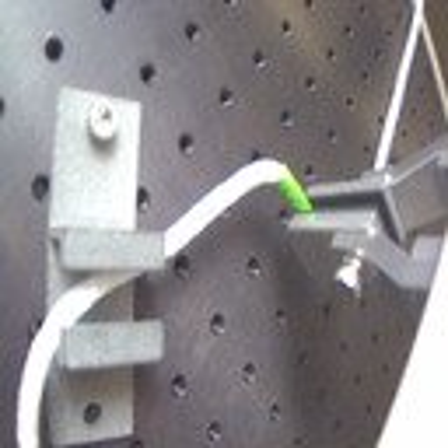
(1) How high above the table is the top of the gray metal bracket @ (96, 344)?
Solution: 1.1 inches
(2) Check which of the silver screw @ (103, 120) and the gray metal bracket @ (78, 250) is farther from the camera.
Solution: the silver screw
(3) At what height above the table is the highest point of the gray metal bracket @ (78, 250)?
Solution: 1.1 inches
